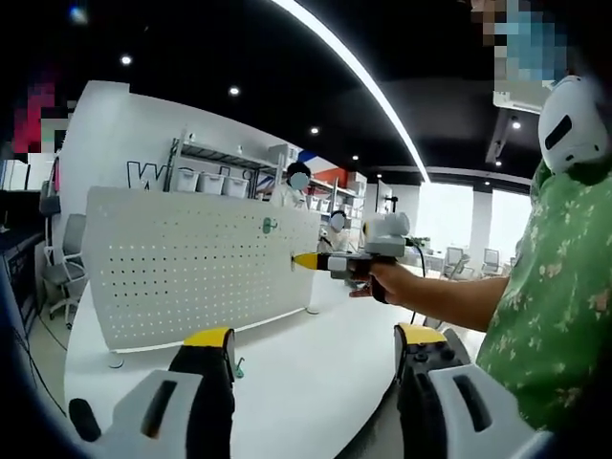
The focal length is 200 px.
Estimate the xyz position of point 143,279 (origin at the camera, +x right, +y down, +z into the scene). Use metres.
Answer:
(-0.353, 0.096, 0.310)

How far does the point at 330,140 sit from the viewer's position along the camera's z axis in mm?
3926

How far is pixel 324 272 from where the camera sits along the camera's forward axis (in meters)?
1.363

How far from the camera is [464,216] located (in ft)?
14.093

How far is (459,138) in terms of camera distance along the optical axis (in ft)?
8.683

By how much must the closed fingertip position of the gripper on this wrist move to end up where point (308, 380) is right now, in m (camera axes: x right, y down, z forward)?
(-0.003, 0.272, 0.238)

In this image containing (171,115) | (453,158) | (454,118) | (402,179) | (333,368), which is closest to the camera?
(333,368)

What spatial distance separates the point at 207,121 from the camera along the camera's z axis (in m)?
2.368

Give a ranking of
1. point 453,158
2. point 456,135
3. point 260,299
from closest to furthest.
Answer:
1. point 260,299
2. point 456,135
3. point 453,158

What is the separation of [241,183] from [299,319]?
2.176m

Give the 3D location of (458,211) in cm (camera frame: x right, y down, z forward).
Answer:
(400.2, -60.6, 440.2)

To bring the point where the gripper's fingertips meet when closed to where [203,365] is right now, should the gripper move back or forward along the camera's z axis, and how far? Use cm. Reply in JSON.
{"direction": "back", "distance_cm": 6.1}

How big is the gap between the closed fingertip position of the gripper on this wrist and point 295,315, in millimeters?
619

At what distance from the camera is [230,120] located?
2.657m

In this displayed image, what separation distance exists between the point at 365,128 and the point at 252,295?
3668 mm

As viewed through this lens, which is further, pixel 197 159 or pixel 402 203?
pixel 402 203

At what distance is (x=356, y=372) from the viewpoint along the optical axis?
0.398 metres

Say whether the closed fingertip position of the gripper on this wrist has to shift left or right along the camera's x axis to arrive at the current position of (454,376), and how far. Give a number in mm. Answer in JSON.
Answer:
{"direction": "right", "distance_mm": 57}

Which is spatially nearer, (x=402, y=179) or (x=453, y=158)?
(x=453, y=158)

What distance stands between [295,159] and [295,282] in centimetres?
292.8

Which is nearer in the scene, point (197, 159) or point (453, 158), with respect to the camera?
point (197, 159)

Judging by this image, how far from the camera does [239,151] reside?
2.359m

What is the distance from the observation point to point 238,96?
7.687 feet

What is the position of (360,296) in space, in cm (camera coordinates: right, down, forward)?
(9.5, 12.2, 37.2)

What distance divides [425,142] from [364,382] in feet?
13.705

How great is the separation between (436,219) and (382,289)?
554.3cm

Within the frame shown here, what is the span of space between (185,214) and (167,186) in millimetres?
2298
